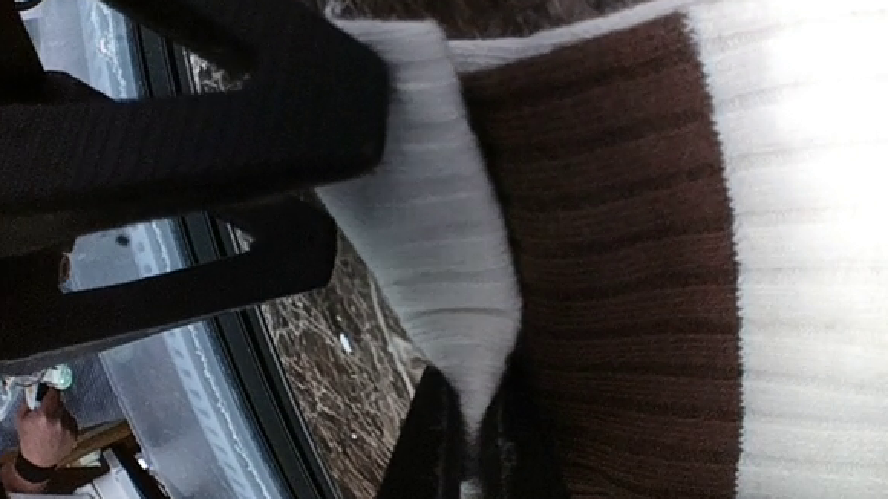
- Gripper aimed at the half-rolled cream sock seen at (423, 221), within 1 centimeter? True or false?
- false
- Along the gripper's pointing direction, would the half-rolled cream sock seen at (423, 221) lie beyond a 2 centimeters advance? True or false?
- false
